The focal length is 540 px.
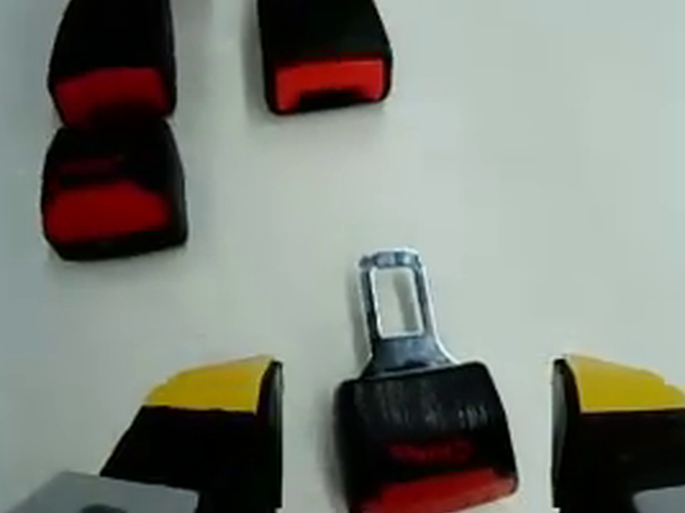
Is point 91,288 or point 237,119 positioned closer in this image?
point 91,288

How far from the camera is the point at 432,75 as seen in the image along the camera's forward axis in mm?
238

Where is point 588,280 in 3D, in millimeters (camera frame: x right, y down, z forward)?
(98, 13, 203)

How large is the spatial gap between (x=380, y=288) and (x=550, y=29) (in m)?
0.18

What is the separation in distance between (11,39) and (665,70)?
1.177ft

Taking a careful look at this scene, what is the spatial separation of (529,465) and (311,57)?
0.558ft

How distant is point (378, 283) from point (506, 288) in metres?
0.05

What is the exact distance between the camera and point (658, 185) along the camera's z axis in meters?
0.22

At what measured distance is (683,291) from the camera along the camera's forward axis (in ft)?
0.67

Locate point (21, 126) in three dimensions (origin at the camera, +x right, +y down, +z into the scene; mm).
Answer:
(-145, -50, 209)

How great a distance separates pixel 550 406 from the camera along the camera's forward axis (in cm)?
18.3

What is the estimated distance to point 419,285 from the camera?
0.627 ft

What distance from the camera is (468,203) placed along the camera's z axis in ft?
0.70

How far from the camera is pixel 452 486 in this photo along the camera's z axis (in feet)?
0.48

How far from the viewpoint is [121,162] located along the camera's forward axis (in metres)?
0.17

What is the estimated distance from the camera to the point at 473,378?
0.16 meters

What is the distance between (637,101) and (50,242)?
0.903 ft

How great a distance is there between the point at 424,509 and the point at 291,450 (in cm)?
4.8

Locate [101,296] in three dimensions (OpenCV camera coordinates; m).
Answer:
(-0.088, 0.018, 0.186)

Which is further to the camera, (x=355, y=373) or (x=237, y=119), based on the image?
(x=237, y=119)
